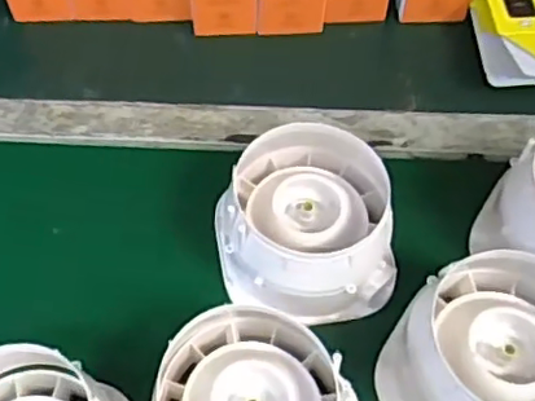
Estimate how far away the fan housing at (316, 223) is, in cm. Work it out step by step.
Edge pixels: (307, 122), (307, 325)
Actual size ≈ 15.9 cm
Size in pixels = 325 - 122 = 203 px
Focal length ≈ 740 px
Depth = focal length × actual size / size in pixels = 740 × 15.9 / 203 = 58.0 cm
